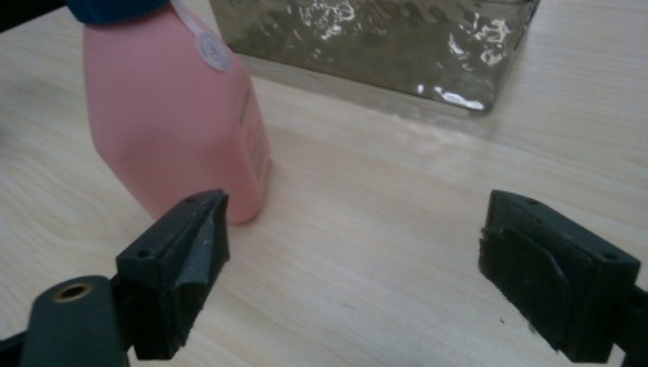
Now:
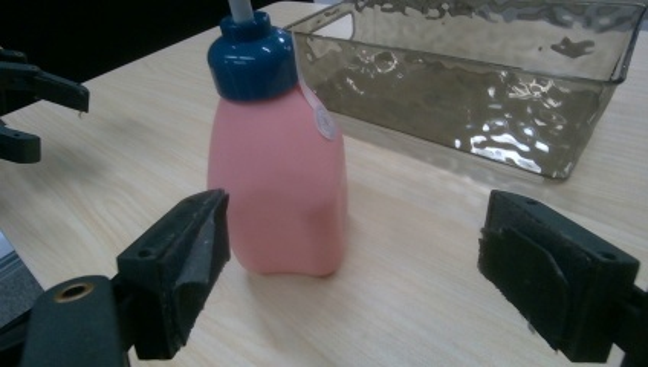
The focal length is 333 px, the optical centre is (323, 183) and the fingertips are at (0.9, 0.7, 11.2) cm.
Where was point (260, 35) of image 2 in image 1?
out of view
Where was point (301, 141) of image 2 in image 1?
[184, 72]
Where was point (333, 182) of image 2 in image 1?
[232, 118]
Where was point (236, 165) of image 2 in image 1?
[113, 103]
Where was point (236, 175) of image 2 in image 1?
[115, 114]
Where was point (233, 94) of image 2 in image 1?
[89, 16]
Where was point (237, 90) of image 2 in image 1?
[93, 12]
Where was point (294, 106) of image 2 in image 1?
[169, 30]
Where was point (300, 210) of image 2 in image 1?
[196, 149]
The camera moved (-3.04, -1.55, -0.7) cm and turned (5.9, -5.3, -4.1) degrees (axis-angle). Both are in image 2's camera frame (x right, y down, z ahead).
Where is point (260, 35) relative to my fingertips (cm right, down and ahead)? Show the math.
Same point in image 1: out of view, so can't triangulate
Estimated depth ~ 12.9 cm
Right of the camera = (x - centre x) * depth / focal length = (260 - 323) * 12.9 / 333 = -2.4 cm
Down from the camera = (y - centre y) * depth / focal length = (35 - 183) * 12.9 / 333 = -5.7 cm
From the fingertips = (right, down, depth) - fingertips = (-2.4, -5.7, 12.9) - (0.9, 0.7, 11.2) = (-3.3, -6.4, 1.7) cm
Would closing now pinch that exact spot? no
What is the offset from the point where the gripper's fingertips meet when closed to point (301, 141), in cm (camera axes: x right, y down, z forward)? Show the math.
Same point in image 1: (184, 72)
Lens distortion: small
Without the rotation = (184, 72) rotated by (-5.9, 5.3, 4.1) degrees = (229, 104)
Shift in x = 229 - 301 = -72 px
Pixels from centre = 229 - 323 = -94 px
Depth = (focal length * move right - pixels from centre * move ahead) / shift = (333 * (-3.04) - (-94) * (-0.7)) / (-72) = (-1012.32 - 65.8) / (-72) = -1078.12 / (-72) = 15.0 cm
Right of the camera = (x - centre x) * depth / focal length = (301 - 323) * 15.0 / 333 = -1.0 cm
Down from the camera = (y - centre y) * depth / focal length = (141 - 183) * 15.0 / 333 = -1.9 cm
From the fingertips = (right, down, depth) - fingertips = (-1.0, -1.9, 15.0) - (0.9, 0.7, 11.2) = (-1.9, -2.6, 3.8) cm
Would closing now pinch that exact spot? no
